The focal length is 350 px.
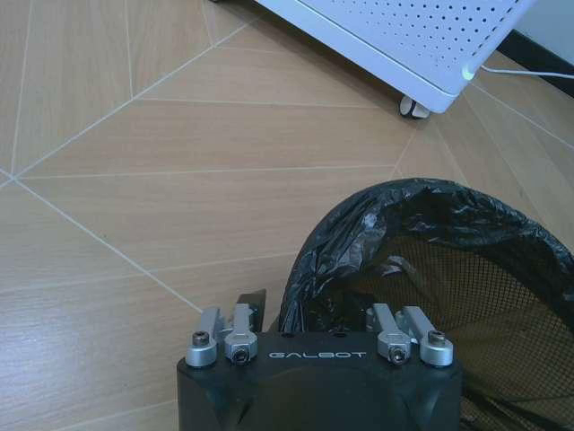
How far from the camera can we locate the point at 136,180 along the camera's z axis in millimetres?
468

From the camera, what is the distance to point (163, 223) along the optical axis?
0.449 m

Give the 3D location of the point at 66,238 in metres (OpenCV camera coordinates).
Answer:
(-0.256, 0.023, 0.406)

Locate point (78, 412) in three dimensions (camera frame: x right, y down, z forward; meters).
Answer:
(-0.198, 0.183, 0.331)

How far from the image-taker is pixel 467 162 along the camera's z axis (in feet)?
2.255

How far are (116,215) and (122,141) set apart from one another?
0.392 feet

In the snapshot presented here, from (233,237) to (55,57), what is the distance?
39.5 centimetres

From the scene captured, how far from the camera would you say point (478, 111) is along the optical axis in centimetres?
78.8

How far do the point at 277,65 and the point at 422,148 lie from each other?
31.7cm

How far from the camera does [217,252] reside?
1.476ft

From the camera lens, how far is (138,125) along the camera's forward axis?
51.3 cm

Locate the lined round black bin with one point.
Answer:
(452, 269)

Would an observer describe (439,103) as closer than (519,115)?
Yes

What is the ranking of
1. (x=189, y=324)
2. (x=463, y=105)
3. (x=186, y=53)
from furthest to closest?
(x=463, y=105)
(x=186, y=53)
(x=189, y=324)

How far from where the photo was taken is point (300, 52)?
2.334ft

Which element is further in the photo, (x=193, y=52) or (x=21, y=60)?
(x=193, y=52)

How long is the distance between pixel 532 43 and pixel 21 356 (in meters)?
1.219

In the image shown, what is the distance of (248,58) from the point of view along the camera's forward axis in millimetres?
657
